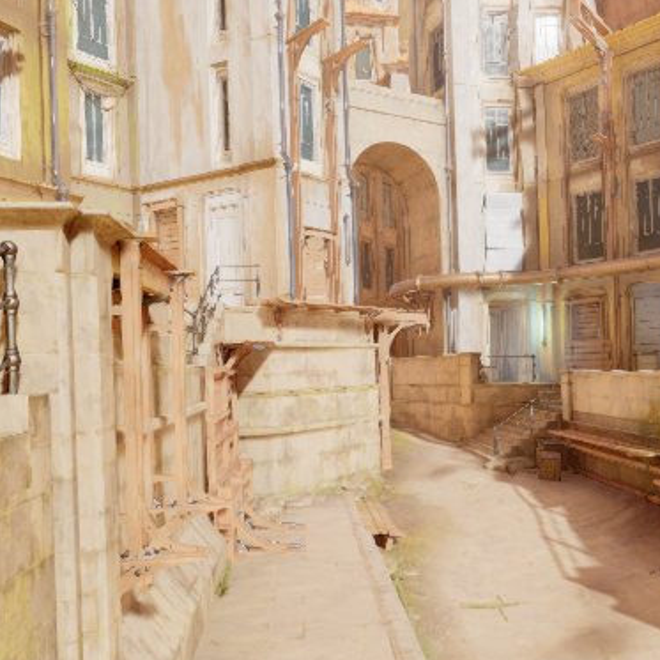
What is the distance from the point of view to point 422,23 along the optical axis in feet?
82.7

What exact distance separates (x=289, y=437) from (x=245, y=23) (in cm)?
1303

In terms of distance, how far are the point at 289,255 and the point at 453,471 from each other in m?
8.15

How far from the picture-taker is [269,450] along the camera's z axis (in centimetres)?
1420

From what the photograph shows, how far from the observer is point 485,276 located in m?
21.5

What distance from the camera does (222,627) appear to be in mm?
7469

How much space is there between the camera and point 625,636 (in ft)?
27.7

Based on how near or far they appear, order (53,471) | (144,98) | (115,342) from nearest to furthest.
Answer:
(53,471) < (115,342) < (144,98)

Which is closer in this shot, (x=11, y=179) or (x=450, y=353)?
(x=11, y=179)

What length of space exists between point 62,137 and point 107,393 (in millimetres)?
13533

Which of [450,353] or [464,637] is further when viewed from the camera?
[450,353]

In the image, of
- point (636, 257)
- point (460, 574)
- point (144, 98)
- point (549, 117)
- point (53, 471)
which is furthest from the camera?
point (549, 117)

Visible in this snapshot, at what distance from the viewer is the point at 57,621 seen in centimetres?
385

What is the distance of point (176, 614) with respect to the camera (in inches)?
253

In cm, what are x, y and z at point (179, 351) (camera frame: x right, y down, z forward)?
(-165, 26, 643)

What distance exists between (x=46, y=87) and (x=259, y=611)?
13.9 m

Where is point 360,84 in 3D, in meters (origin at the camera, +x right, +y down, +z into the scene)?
(1.20, -9.04, 21.69)

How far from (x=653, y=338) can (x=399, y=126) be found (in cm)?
1225

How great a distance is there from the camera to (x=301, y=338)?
15240mm

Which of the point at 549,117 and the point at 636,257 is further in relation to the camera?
the point at 549,117

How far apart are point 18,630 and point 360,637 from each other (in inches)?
186

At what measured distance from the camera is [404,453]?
18.8 metres

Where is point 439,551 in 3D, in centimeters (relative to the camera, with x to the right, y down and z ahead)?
(239, 481, 1180)
